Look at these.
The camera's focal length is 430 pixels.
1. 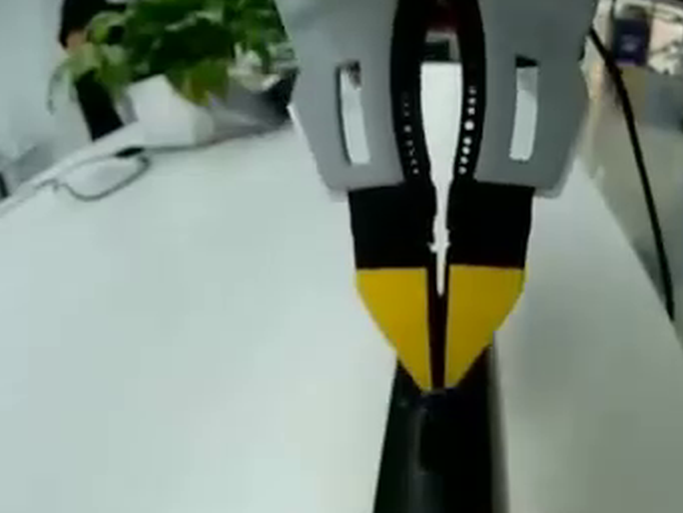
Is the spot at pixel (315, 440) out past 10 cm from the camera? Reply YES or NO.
YES.
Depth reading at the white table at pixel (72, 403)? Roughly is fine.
The depth is 20 cm.
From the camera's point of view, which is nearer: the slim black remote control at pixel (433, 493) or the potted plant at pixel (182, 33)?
The slim black remote control is nearer the lens.
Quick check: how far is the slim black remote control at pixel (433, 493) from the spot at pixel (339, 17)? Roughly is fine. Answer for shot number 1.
My estimate is 14 cm.
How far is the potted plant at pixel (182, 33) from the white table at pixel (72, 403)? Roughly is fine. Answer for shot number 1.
I'd say 52 cm.
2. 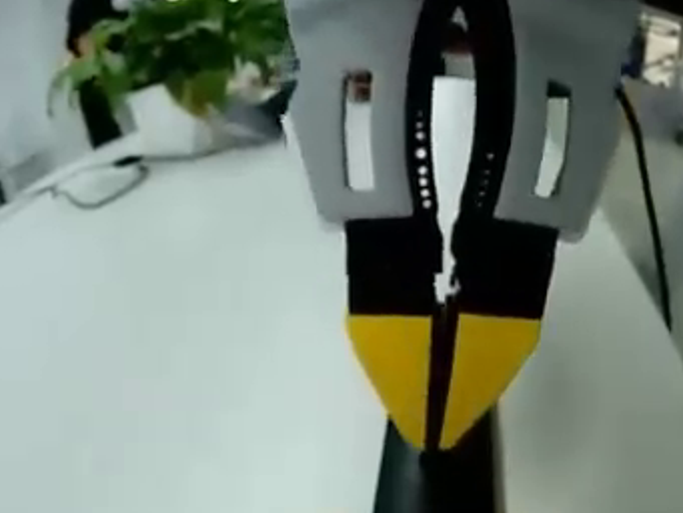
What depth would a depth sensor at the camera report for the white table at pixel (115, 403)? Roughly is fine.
Its depth is about 20 cm.
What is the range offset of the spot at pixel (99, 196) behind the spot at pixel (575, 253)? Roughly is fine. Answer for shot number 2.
That's about 32 cm.
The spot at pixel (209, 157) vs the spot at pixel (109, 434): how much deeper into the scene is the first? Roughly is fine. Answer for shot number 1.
About 39 cm.
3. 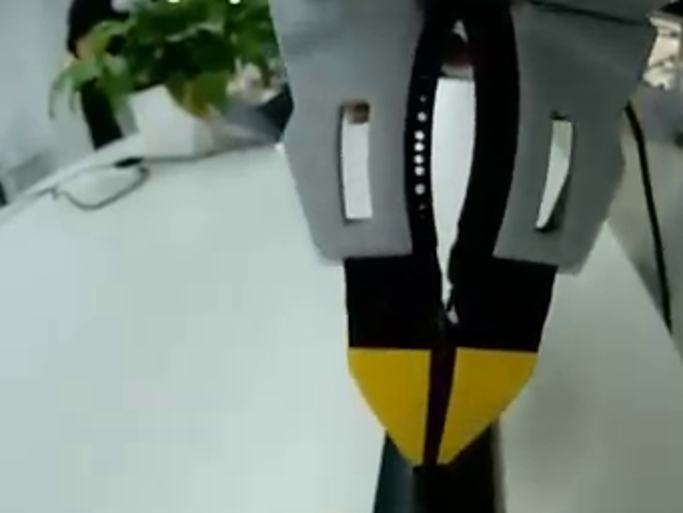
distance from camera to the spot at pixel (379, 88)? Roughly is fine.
That's 9 cm.
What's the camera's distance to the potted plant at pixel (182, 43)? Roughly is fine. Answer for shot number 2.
The depth is 54 cm.
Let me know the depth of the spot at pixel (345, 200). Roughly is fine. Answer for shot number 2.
About 10 cm from the camera.
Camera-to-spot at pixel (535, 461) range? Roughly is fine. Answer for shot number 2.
Estimated at 13 cm.
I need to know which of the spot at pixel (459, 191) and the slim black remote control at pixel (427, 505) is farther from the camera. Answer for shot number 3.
I'd go with the spot at pixel (459, 191).
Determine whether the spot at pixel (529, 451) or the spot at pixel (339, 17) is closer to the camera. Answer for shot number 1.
The spot at pixel (339, 17) is in front.
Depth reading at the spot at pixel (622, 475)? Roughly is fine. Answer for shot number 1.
I'd say 11 cm.
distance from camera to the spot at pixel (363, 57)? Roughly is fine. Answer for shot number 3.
Around 8 cm.
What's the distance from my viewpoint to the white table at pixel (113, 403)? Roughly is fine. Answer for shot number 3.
It's about 20 cm away.
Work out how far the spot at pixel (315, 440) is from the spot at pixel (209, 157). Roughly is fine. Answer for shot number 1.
They're about 50 cm apart.
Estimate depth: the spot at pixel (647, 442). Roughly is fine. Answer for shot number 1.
The camera is 12 cm from the spot at pixel (647, 442).
